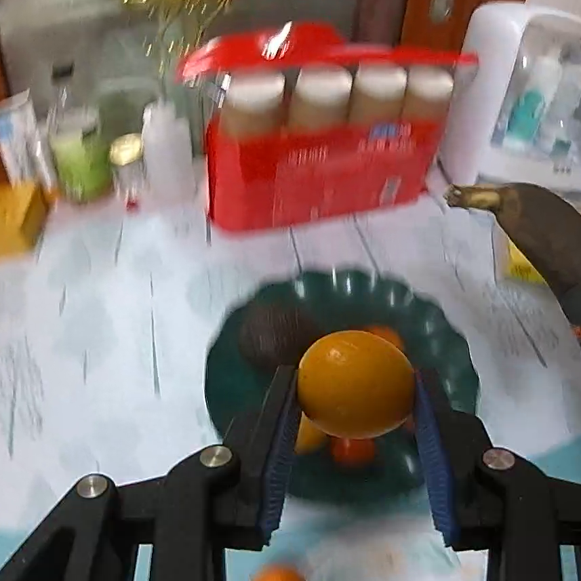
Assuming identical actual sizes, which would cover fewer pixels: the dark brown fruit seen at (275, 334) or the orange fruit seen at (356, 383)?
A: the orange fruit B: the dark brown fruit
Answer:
B
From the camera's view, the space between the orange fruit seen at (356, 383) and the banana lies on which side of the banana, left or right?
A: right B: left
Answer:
B
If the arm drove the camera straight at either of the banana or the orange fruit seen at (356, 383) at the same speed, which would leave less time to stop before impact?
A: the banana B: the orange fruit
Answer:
B
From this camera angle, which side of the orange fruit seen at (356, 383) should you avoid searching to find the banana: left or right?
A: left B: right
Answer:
A
